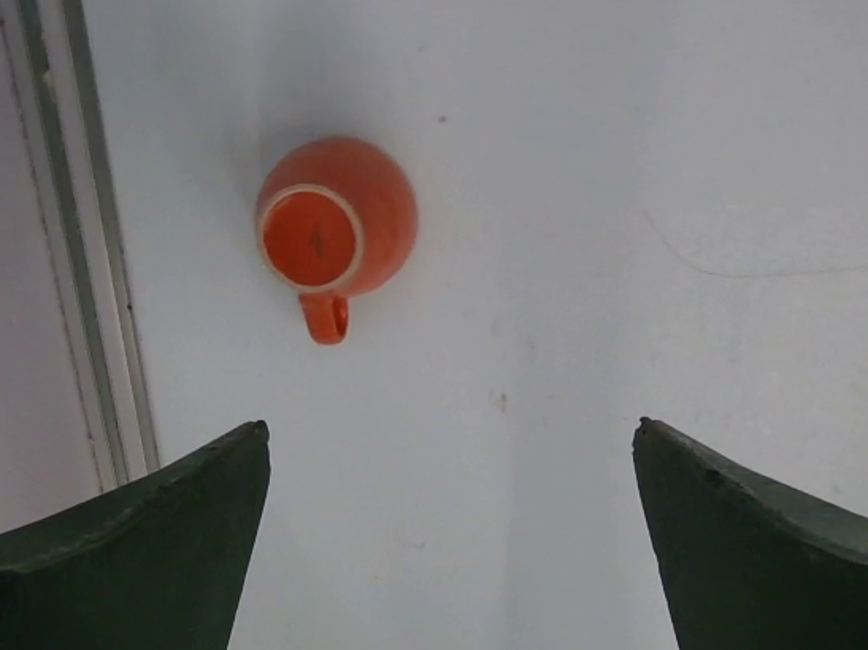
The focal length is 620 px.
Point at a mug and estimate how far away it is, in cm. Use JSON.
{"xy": [335, 205], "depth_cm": 21.1}
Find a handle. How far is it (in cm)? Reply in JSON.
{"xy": [324, 309], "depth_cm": 24.4}
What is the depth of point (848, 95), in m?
0.239
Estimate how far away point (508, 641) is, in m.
0.342
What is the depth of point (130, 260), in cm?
27.9
